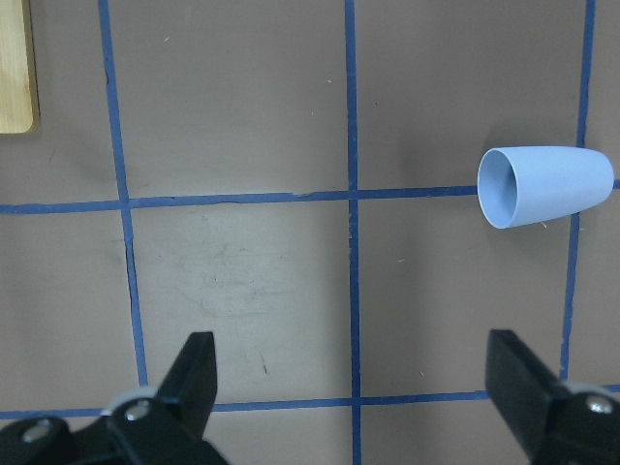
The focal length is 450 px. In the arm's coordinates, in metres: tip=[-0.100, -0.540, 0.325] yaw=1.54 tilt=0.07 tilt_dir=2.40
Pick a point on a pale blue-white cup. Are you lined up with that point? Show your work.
Pale blue-white cup: at (528, 184)
Spot straight below the gripper: (322, 220)
Gap right in the picture ≈ 0.182 m
Gap up in the picture ≈ 0.038 m
Picture right, in the arm's axes = (cos(yaw), sin(yaw)) = (cos(1.54), sin(1.54)) = (0.031, 1.000)
Picture up, in the arm's axes = (-sin(yaw), cos(yaw)) = (-1.000, 0.031)
Move = gap right * picture right + gap up * picture up = 0.182 * (0.031, 1.000) + 0.038 * (-1.000, 0.031) = (-0.032, 0.183) m
New position = tip + move = (-0.100, -0.540) + (-0.032, 0.183) = (-0.132, -0.357) m
Length of the move = sqrt((-0.032)^2 + 0.183^2) = 0.186 m
Lined up (within 0.02 m)? 0.186 >= 0.02, so no
